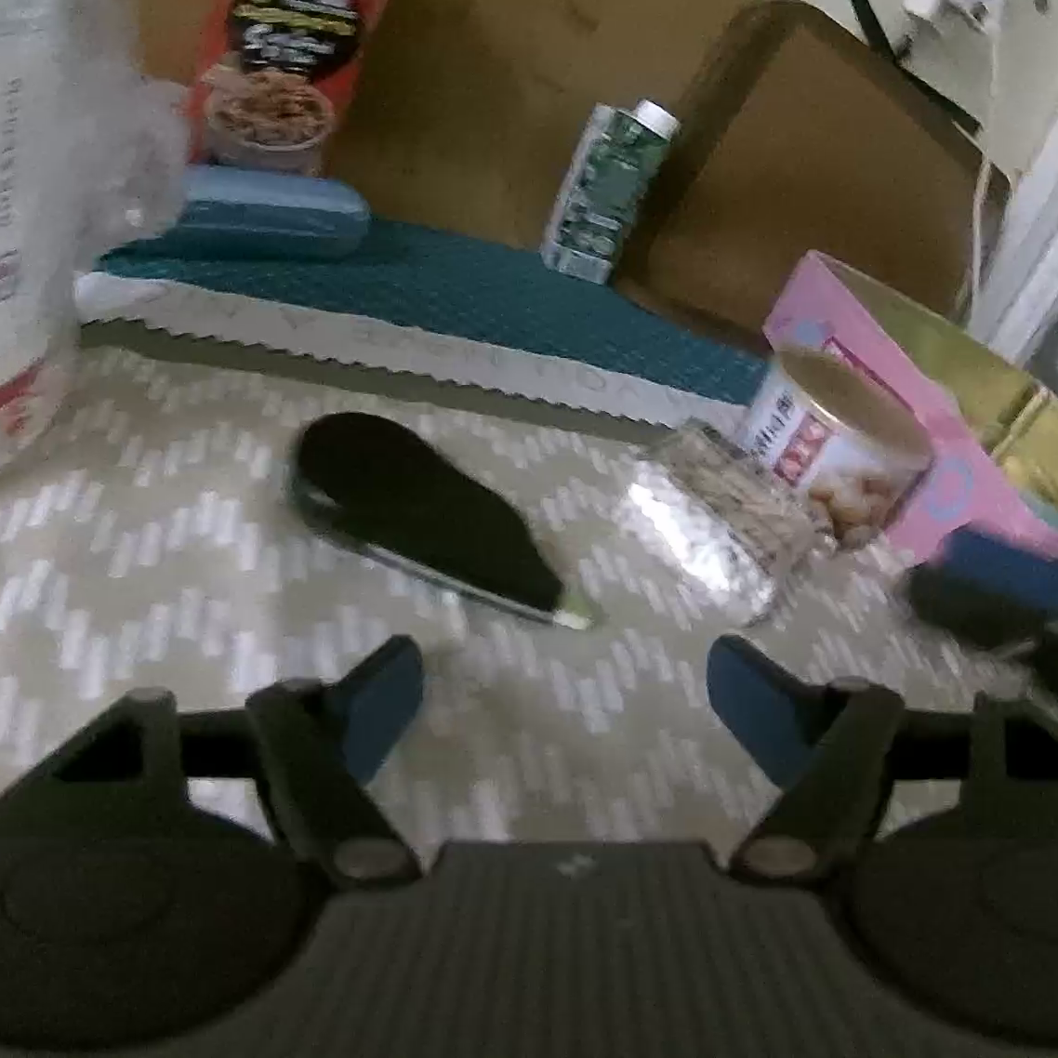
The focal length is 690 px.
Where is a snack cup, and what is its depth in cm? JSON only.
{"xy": [836, 434], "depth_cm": 26.1}
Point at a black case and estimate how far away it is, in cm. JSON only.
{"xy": [418, 520], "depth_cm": 18.6}
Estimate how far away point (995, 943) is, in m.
0.041
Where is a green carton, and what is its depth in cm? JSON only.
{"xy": [612, 192], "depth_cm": 42.9}
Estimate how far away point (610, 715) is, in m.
0.174
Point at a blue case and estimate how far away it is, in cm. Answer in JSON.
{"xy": [270, 220], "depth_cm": 28.1}
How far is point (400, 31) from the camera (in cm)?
37.5
